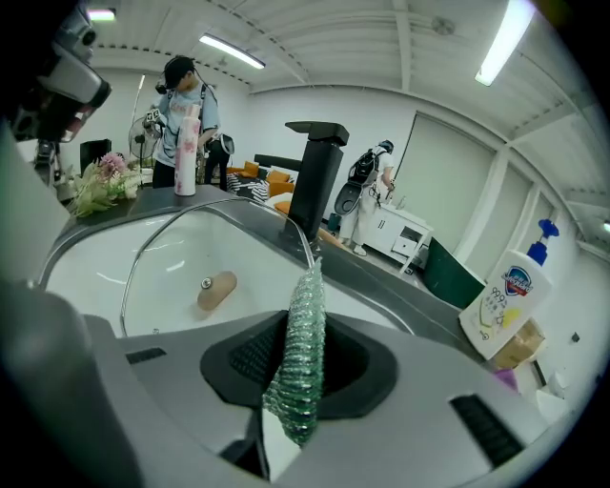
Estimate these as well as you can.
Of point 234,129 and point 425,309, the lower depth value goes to point 425,309.
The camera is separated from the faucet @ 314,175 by 0.19 m.
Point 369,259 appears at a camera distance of 2.02 m.
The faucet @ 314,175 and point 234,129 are 4.70 m apart.
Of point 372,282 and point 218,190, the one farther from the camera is point 218,190.
